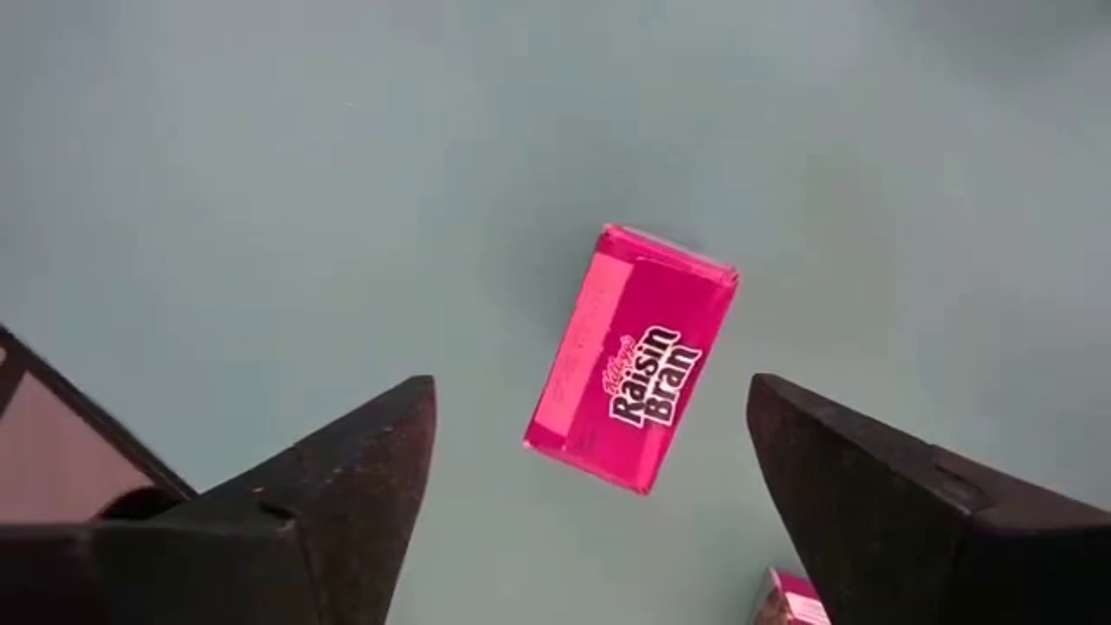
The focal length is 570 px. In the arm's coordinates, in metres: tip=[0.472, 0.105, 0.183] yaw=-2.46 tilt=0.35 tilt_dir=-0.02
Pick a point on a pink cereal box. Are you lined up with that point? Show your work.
Pink cereal box: pixel (657, 292)
Spot straight below the gripper: (640, 349)
Offset right in the picture ≈ 0.004 m
Offset up in the picture ≈ 0.016 m
Picture right, in the arm's axes = (cos(yaw), sin(yaw)) = (cos(-2.46), sin(-2.46)) = (-0.777, -0.630)
Picture up, in the arm's axes = (-sin(yaw), cos(yaw)) = (0.630, -0.777)
Move = offset right × picture right + offset up × picture up = 0.004 × (-0.777, -0.630) + 0.016 × (0.630, -0.777) = (0.007, -0.015) m
New position = tip + move = (0.472, 0.105) + (0.007, -0.015) = (0.479, 0.090) m
Length of the move = √(0.007² + (-0.015)²) = 0.017 m
Lined up (within 0.02 m)? 0.017 < 0.02, so yes
